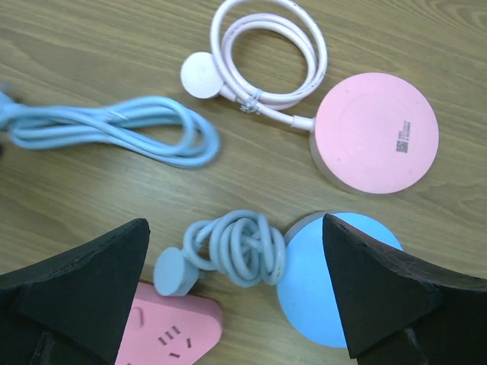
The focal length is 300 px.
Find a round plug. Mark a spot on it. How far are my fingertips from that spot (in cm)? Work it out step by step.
Where the fingertips would meet: at (234, 223), depth ≈ 14.9 cm
Round plug: at (175, 272), depth ≈ 22.6 cm
Forward = object depth − fingertip depth = 22.6 − 14.9 = 7.7 cm
Right of the fingertips ≈ -4.7 cm
Down from the fingertips ≈ 4.7 cm
Total distance = √(forward² + right² + down²) = √(7.7² + (-4.7)² + 4.7²) = 10.2 cm
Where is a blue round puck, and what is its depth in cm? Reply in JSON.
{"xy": [308, 285], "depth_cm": 22.4}
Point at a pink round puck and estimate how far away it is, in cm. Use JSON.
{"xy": [375, 131], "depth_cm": 24.4}
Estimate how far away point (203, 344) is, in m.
0.22
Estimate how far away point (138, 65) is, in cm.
28.2
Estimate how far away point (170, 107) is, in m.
0.25
